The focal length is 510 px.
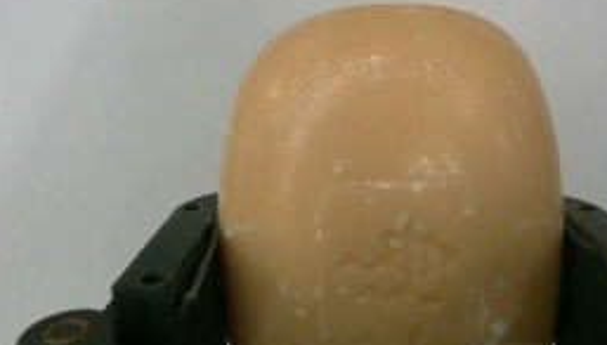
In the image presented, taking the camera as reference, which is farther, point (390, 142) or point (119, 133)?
point (119, 133)

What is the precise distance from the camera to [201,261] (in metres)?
0.084

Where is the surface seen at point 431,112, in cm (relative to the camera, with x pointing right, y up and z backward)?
(1.9, 0.9, -7.5)

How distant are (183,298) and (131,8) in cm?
17.0

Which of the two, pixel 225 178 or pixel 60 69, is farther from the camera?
pixel 60 69

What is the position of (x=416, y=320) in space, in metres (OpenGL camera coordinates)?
(0.017, -0.022, -0.074)

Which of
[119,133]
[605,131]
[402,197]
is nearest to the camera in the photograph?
[402,197]

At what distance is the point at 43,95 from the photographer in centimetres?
22.1

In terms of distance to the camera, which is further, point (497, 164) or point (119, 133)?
point (119, 133)

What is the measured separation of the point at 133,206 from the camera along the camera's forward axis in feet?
0.683

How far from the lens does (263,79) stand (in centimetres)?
8.4

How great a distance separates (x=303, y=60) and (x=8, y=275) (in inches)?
7.68

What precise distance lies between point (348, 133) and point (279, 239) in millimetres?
19

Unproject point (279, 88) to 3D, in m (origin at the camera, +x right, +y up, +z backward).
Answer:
(-0.003, 0.013, -0.081)

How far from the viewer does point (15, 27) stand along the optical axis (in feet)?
0.743

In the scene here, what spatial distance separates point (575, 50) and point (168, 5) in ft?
0.504

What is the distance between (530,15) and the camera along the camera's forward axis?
176 millimetres

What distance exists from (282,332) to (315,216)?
19 millimetres

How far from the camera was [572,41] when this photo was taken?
17.2 cm

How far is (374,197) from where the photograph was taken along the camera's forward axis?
74 mm

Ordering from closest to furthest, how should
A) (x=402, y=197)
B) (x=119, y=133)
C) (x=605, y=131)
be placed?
(x=402, y=197) → (x=605, y=131) → (x=119, y=133)

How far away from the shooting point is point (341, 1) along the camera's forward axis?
193 millimetres
